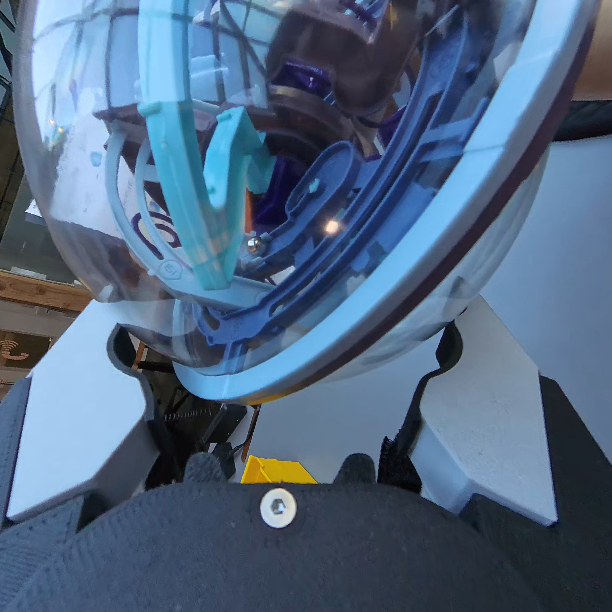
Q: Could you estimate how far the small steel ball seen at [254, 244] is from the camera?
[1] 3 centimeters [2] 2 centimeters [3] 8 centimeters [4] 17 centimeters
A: [3]
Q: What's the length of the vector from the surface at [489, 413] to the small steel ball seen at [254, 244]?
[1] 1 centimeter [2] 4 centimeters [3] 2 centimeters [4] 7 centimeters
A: [4]
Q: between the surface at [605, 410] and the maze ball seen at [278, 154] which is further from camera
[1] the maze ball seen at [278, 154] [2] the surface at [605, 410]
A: [2]
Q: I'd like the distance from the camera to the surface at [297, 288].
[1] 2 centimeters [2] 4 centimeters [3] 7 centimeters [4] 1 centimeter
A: [3]
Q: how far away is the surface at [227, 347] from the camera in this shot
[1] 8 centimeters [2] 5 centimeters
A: [1]
